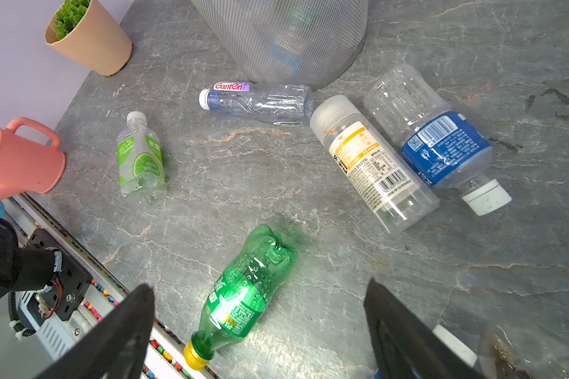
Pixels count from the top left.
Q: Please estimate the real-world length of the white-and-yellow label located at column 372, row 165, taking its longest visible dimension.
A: Looks like 0.08 meters.
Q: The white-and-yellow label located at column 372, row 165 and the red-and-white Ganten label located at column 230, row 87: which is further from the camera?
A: That's the red-and-white Ganten label.
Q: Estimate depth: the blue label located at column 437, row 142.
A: That's 0.24 meters.
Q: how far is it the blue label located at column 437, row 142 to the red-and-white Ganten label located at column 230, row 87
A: I get 0.27 meters.
